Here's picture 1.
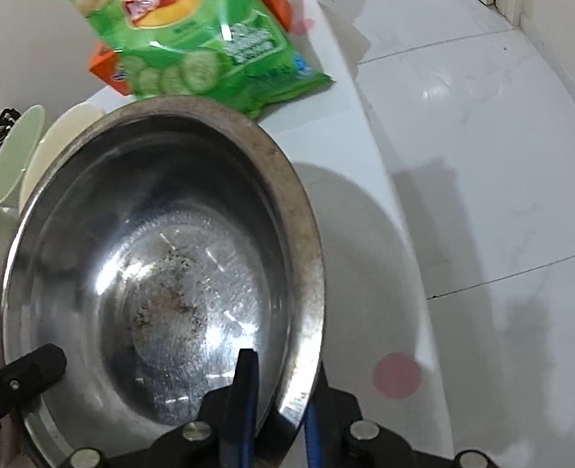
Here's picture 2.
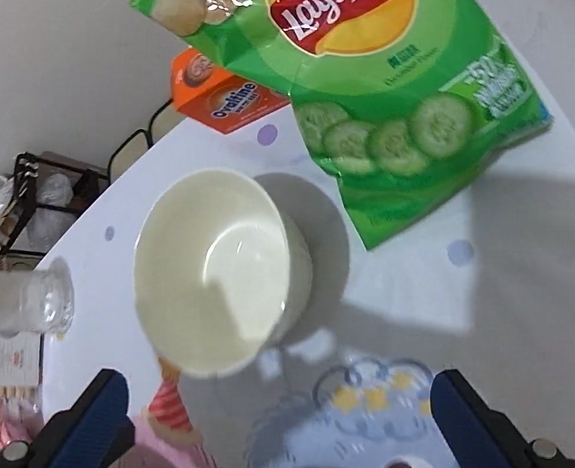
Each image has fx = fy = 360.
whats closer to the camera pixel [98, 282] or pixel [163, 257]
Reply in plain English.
Of the two, pixel [98, 282] and pixel [163, 257], the one nearest the camera is pixel [163, 257].
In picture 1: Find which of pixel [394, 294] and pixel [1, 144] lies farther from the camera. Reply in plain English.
Comparing pixel [1, 144] and pixel [394, 294], the more distant object is pixel [1, 144].
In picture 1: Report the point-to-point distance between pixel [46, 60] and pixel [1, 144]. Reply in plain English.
A string stretched from pixel [46, 60] to pixel [1, 144] would measure 0.288 m.
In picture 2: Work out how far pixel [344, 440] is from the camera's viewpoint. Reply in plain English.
From the lens, pixel [344, 440] is about 0.189 m away.
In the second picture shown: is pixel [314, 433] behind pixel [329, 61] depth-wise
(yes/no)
Yes.
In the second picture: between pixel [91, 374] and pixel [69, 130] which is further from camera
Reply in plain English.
Of the two, pixel [91, 374] and pixel [69, 130], the farther is pixel [69, 130].
